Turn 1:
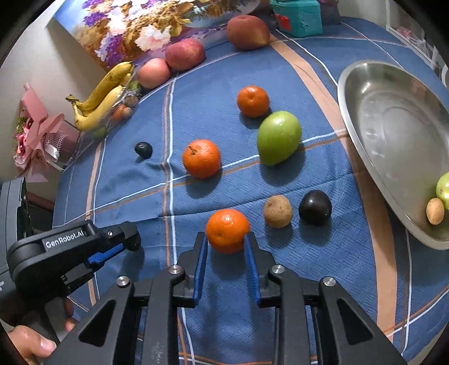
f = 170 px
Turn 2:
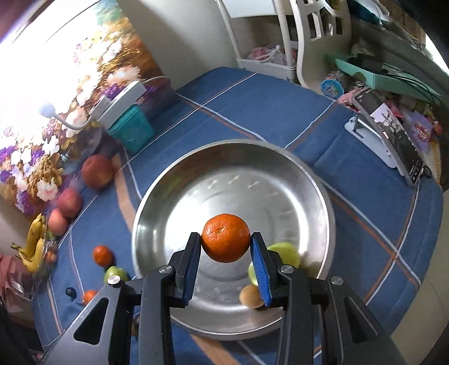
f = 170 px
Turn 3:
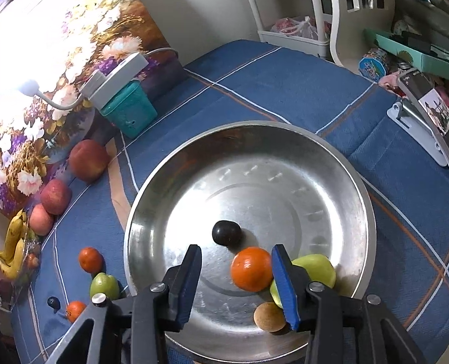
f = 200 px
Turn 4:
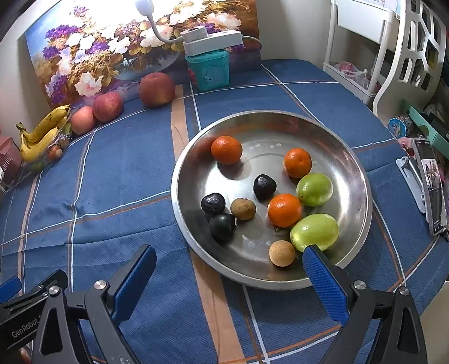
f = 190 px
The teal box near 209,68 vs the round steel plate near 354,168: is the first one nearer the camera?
Nope.
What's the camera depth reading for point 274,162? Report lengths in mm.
242 mm.
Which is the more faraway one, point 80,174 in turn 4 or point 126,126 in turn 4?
Point 126,126 in turn 4.
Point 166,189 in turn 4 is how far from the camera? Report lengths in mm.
232 mm.
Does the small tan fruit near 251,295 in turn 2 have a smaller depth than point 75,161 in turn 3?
Yep.
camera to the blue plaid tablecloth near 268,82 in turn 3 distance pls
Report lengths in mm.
293 mm.
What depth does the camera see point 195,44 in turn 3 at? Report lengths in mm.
422 mm.
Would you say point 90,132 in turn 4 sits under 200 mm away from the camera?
Nope.
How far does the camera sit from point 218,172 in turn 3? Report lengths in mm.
228 mm.
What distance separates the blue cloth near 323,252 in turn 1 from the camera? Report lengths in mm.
120 mm.
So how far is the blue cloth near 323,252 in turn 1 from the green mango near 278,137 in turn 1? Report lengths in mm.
103 mm.
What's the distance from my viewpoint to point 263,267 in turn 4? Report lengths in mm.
164 mm.
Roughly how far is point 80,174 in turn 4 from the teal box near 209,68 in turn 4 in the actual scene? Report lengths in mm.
322 mm.
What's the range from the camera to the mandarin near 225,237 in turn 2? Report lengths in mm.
110 mm.
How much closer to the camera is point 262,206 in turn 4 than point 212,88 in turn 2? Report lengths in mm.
173 mm.
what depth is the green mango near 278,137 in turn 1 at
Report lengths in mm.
132 mm.
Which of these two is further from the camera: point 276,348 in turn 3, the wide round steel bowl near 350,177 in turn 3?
The wide round steel bowl near 350,177 in turn 3.
